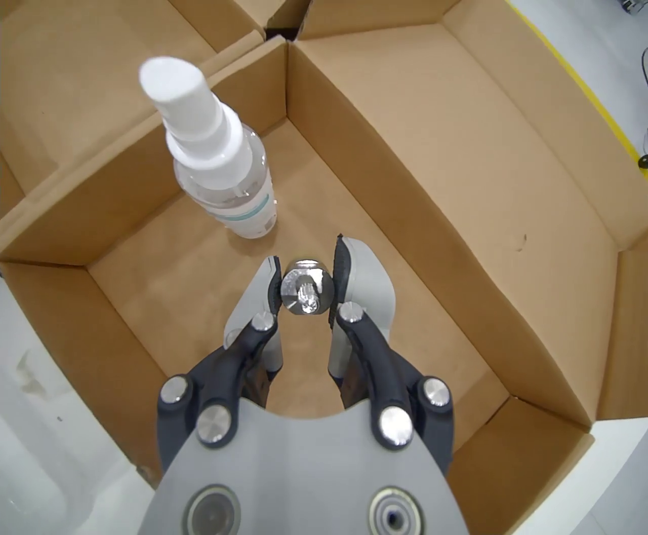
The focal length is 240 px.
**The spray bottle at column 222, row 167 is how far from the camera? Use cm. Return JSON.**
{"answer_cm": 8.6}

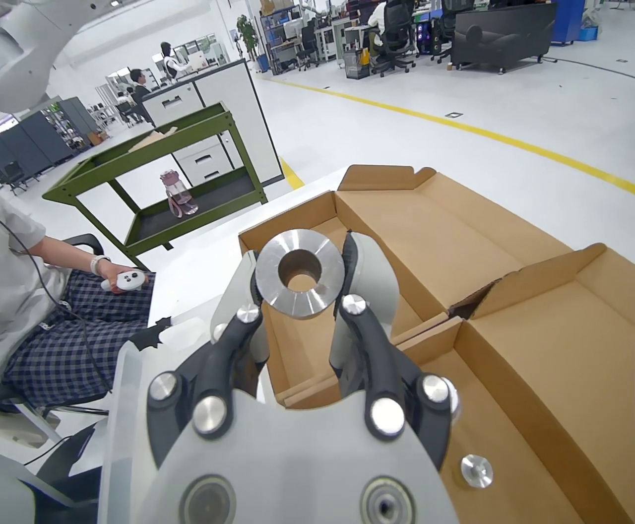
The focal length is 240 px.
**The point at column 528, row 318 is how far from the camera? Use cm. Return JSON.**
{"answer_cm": 24.0}

